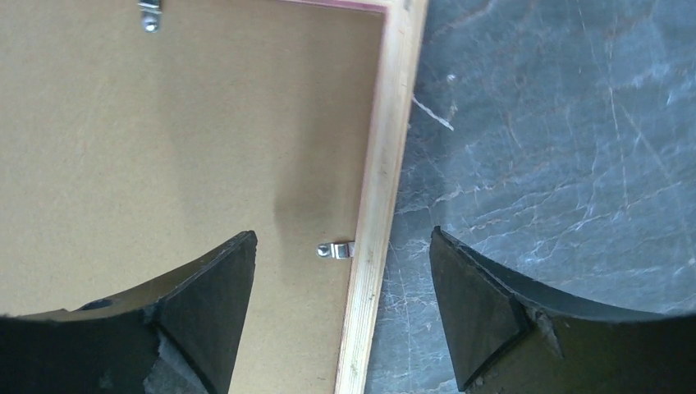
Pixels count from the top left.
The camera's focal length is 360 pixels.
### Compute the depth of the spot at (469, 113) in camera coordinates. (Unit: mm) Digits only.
168

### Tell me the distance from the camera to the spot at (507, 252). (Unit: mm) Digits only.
187

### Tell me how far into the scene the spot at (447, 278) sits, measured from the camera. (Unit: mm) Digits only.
123

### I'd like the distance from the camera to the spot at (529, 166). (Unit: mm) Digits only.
174

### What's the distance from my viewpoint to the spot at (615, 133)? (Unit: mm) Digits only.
169

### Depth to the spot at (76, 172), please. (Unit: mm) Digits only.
175

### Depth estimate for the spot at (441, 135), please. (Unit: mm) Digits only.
171

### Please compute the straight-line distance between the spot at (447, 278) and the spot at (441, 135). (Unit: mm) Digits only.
76

